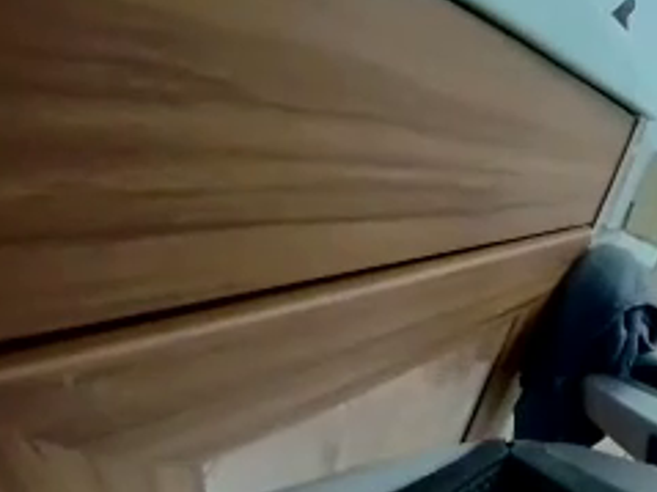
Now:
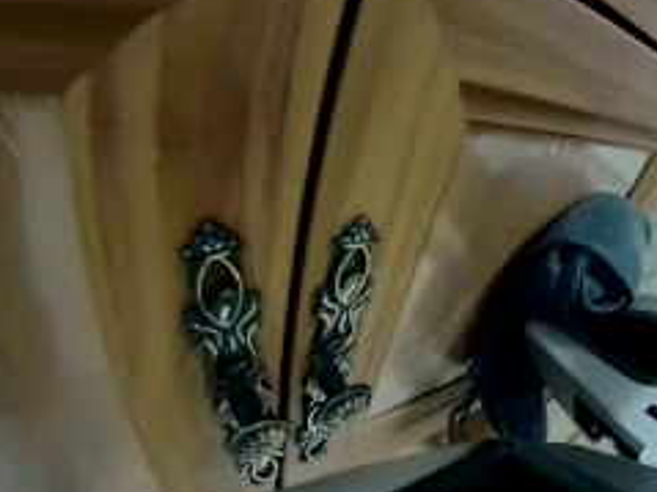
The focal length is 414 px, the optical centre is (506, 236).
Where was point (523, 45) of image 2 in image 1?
[216, 399]
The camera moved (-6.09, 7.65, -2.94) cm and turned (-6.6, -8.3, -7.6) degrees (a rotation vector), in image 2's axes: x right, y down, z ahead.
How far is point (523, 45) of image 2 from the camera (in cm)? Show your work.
In image 1: (216, 399)
Lens distortion: too large to triangulate
Depth by eye ≈ 11.9 cm
